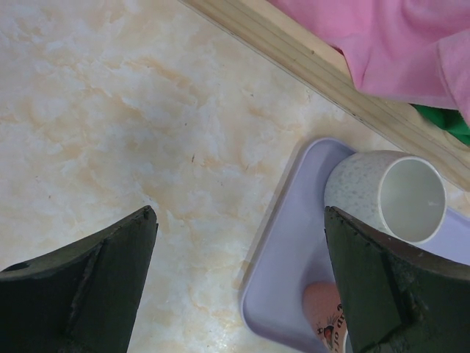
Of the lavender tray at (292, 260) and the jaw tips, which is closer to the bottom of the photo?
The lavender tray at (292, 260)
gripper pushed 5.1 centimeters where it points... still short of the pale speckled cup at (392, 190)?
Yes
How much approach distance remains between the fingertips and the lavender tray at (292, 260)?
Approx. 1.9 inches
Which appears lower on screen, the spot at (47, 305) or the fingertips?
The spot at (47, 305)
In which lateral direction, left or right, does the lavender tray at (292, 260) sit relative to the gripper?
Right
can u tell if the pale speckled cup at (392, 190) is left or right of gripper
Right
